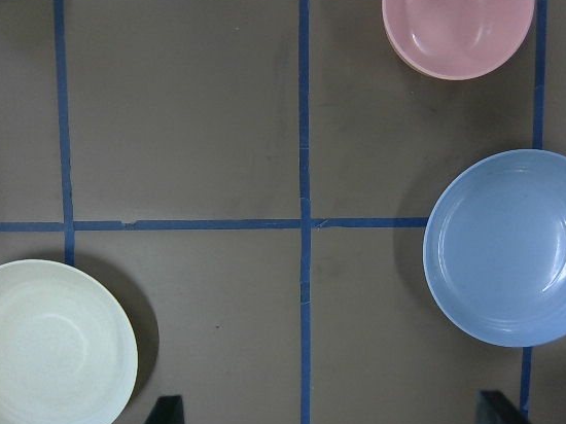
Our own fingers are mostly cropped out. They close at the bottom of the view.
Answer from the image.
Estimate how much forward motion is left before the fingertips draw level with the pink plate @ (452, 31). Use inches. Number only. 13.3
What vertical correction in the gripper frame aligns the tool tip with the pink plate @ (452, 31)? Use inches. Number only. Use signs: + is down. -8.6
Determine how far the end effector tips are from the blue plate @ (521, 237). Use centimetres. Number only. 41.0
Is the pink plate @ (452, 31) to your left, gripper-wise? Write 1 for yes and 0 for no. 0
